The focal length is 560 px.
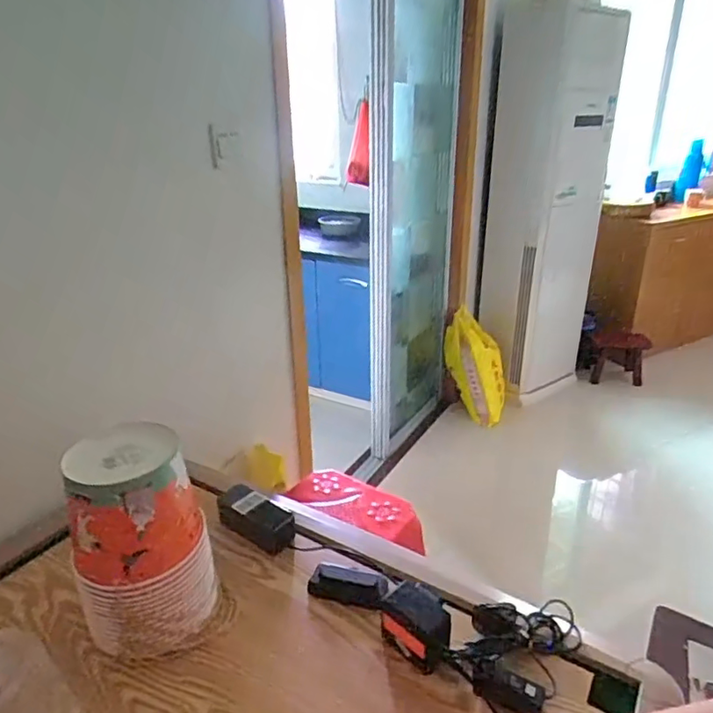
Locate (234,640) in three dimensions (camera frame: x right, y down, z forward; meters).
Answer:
(-0.153, 0.355, 0.704)

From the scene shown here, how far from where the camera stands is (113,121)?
1.12 m

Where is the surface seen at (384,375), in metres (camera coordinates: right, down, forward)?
(0.111, 0.076, 2.264)

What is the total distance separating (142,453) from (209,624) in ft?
0.79

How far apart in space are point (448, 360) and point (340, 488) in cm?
125.8

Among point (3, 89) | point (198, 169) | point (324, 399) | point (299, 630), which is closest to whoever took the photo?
point (299, 630)

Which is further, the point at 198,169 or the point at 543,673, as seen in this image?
the point at 198,169

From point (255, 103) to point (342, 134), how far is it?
4.511 ft

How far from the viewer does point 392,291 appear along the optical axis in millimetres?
2132

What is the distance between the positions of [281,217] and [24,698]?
1.14 meters

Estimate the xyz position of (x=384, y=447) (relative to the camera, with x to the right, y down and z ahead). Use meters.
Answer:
(0.114, 0.376, 2.328)

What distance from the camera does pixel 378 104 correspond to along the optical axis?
6.617 feet

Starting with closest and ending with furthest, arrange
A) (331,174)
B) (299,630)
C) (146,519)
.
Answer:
(146,519) → (299,630) → (331,174)

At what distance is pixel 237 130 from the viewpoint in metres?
1.18

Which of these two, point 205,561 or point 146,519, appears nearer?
point 146,519

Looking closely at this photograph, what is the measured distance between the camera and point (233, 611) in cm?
73.0

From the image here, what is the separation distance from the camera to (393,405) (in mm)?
2336

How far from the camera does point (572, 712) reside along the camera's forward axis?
2.005 feet

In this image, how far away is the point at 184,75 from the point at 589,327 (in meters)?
2.25

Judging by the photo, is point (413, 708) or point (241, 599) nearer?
point (413, 708)

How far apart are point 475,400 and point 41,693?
2012 millimetres

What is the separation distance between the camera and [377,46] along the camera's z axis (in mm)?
1883

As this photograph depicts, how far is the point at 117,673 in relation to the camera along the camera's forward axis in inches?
26.05
